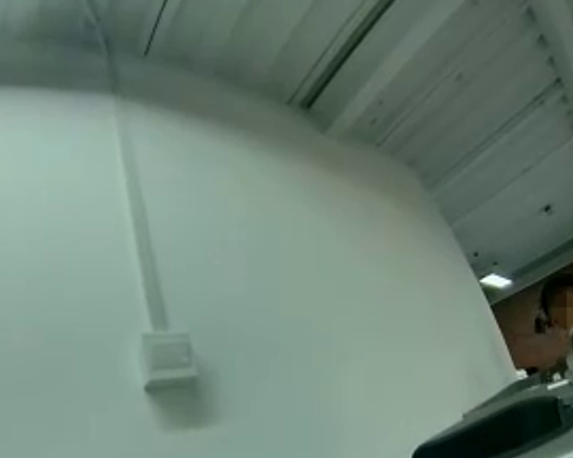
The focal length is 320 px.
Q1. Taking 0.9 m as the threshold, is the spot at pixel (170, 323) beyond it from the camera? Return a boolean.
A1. False

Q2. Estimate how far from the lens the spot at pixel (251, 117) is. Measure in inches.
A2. Roughly 50.7 in from the viewpoint.

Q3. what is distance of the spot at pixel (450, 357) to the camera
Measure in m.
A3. It's 1.122 m away.

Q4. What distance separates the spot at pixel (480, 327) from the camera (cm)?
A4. Its depth is about 151.6 cm.

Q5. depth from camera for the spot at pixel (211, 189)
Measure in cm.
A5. I'd estimate 85.1 cm.

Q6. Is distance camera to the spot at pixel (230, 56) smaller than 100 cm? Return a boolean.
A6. False

